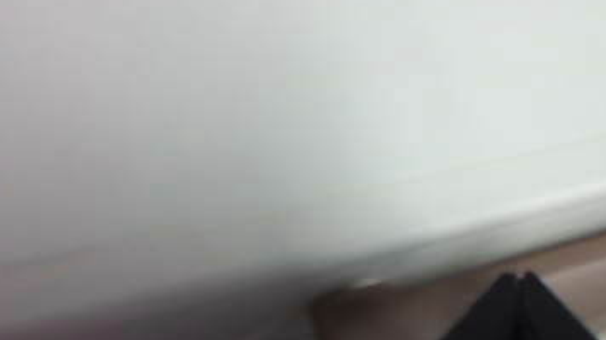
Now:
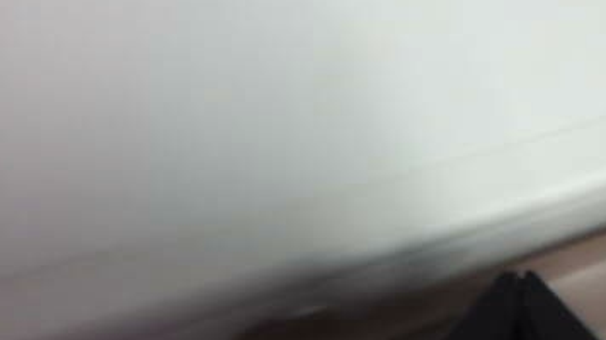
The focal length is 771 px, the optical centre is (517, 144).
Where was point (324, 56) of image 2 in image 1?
[385, 73]
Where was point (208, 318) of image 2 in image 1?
[293, 285]
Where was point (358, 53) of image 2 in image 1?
[414, 71]
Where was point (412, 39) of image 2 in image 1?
[459, 61]
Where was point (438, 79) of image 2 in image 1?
[481, 95]
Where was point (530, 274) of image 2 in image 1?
on the gripper
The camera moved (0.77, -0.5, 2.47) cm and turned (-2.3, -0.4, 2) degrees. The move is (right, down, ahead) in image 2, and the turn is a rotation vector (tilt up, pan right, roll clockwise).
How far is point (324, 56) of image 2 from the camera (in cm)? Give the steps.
Match in image 1: (385, 73)
Lens distortion: small
With the camera's turn undone = (385, 73) rotated by (2.3, 0.4, -2) degrees = (387, 46)
Disparity in x = 387 - 324 = 63 px
Pixels from centre = 387 - 517 = -130 px
Depth = (focal length · move right - pixels from centre · move ahead) / disparity = (771 · 0.77 - (-130) · 2.47) / 63 = (593.67 - (-321.1)) / 63 = 914.77 / 63 = 14.5 cm
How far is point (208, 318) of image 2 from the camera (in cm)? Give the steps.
Match in image 1: (293, 285)
Lens distortion: small
With the camera's turn undone = (293, 285) rotated by (2.3, 0.4, -2) degrees = (305, 261)
Disparity in x = 305 - 208 = 97 px
Pixels from centre = 305 - 517 = -212 px
Depth = (focal length · move right - pixels from centre · move ahead) / disparity = (771 · 0.77 - (-212) · 2.47) / 97 = (593.67 - (-523.64)) / 97 = 1117.31 / 97 = 11.5 cm
